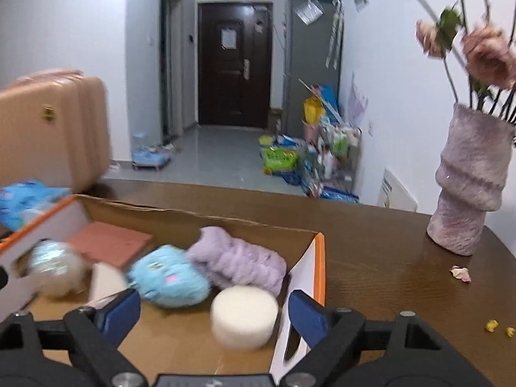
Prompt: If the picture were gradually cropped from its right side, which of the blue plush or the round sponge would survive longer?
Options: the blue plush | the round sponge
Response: the blue plush

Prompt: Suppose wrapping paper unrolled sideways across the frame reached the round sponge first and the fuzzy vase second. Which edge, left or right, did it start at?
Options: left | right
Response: left

